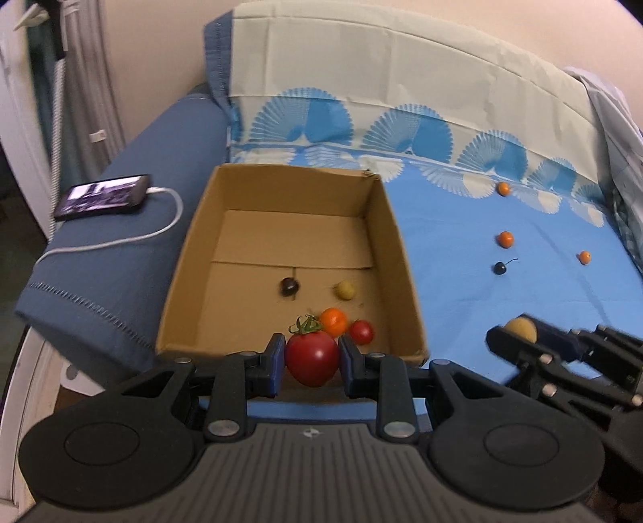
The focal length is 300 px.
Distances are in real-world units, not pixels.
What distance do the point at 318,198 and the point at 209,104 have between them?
1.322 feet

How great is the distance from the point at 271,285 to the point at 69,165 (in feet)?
2.418

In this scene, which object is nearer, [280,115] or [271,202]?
[271,202]

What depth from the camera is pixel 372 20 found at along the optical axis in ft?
1.765

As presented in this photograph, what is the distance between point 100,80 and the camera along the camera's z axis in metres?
0.630

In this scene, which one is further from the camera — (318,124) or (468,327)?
(318,124)

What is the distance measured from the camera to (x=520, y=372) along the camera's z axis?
13.0 centimetres

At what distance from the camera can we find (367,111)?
2.259ft

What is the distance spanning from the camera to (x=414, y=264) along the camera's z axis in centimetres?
53.9

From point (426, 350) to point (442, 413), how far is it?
233 mm

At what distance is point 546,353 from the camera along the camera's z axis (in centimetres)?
12.0

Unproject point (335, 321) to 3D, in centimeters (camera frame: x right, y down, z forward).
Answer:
(2.8, 6.8, 38.4)

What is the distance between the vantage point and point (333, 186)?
512 millimetres

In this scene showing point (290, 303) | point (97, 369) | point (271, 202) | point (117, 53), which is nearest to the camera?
point (97, 369)

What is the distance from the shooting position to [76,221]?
316 mm

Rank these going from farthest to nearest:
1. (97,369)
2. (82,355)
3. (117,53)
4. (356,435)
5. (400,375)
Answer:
(117,53)
(97,369)
(82,355)
(400,375)
(356,435)

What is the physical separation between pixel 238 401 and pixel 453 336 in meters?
0.451

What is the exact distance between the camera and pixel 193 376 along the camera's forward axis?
0.087m

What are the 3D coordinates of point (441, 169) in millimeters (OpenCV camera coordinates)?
(361, -280, 760)

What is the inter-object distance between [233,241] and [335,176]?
0.682 ft

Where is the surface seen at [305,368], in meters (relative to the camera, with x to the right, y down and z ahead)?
(-0.004, 0.044, 0.128)

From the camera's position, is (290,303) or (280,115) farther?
(280,115)

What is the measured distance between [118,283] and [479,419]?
1.178ft
